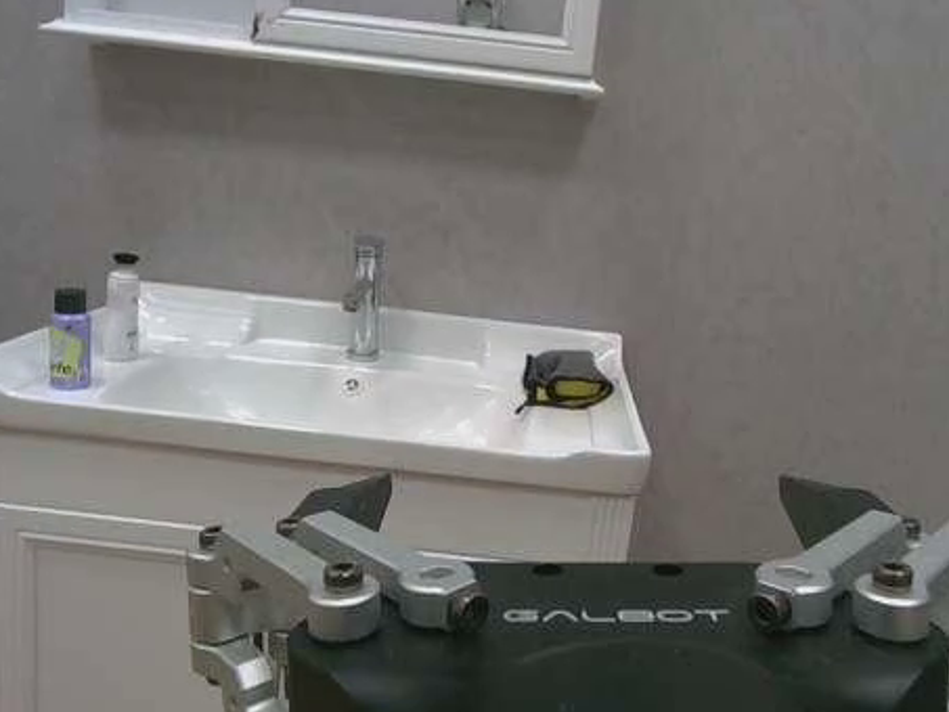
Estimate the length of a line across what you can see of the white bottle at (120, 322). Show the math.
True size ≈ 15.1 cm
Edges: (119, 361), (123, 252)
Apparent size = √((123 - 119)² + (361 - 252)²) = 109 px
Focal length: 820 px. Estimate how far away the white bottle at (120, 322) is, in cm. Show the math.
Distance = focal length × true size / apparent size = 820 × 15.1 / 109 = 113.6 cm
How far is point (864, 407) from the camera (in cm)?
135.3
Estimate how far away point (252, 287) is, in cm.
131.7
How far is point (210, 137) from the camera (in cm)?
127.0
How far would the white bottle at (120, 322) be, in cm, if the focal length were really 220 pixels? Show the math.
Distance = focal length × true size / apparent size = 220 × 15.1 / 109 = 30.5 cm
